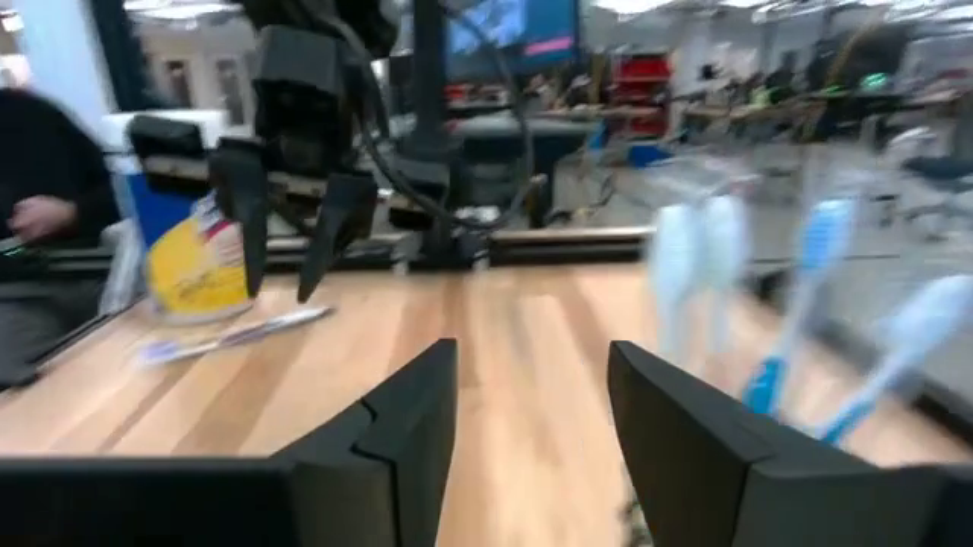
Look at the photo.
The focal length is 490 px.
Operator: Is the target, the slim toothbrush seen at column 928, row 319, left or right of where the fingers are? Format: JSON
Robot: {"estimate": "right"}
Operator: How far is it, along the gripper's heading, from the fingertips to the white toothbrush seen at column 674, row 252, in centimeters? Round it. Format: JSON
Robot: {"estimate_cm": 5}
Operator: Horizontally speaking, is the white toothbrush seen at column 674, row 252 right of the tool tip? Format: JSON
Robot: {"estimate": true}
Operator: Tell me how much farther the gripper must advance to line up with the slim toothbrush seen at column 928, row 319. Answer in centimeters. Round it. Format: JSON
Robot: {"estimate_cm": 5}
